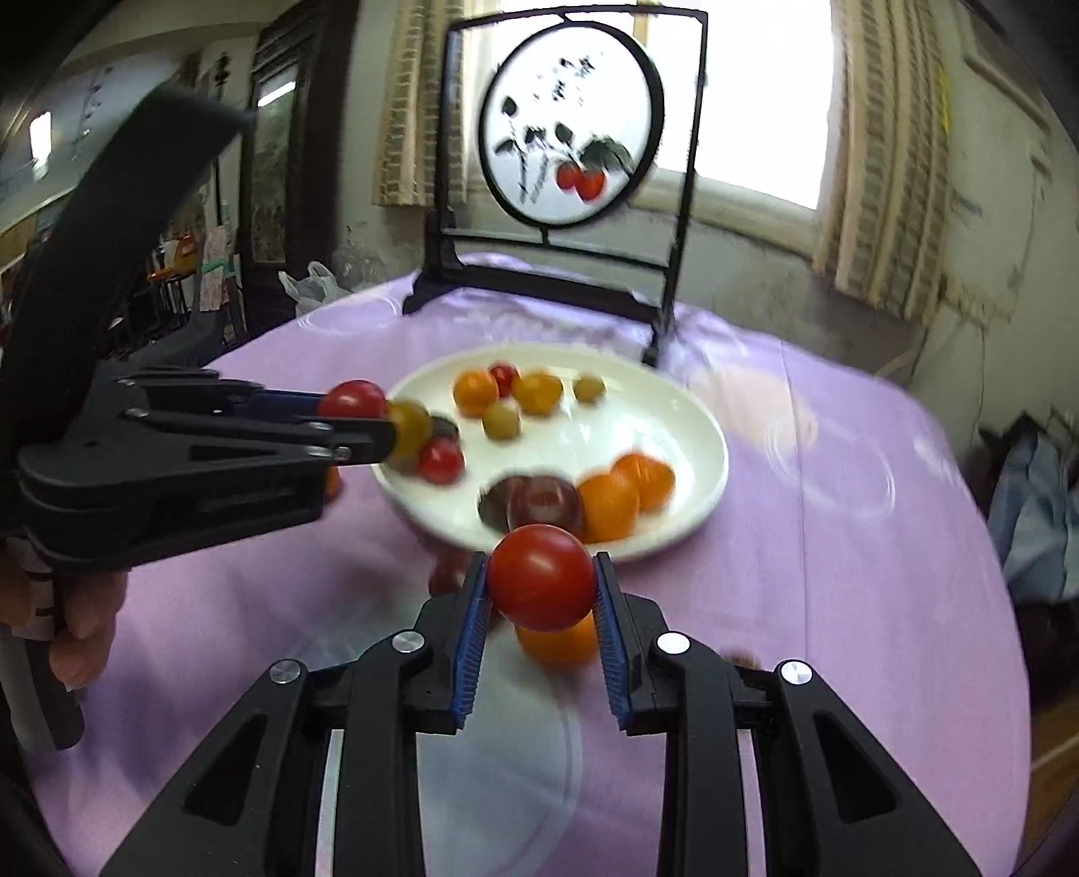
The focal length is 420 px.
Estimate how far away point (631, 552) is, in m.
0.20
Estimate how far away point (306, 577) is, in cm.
21.1
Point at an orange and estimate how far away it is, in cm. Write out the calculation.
Pixel: (653, 479)
Edges: (630, 452), (665, 502)
Size in pixels = √((665 − 630)² + (502 − 452)²) = 61 px
Actual size ≈ 3.8 cm
Depth = focal length × actual size / size in pixels = 420 × 3.8 / 61 = 26.2 cm
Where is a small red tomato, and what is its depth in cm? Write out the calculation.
Pixel: (440, 464)
Edges: (426, 480), (455, 443)
Size in pixels = √((455 − 426)² + (480 − 443)²) = 47 px
Actual size ≈ 3.1 cm
Depth = focal length × actual size / size in pixels = 420 × 3.1 / 47 = 27.7 cm
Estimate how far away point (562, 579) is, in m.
0.10
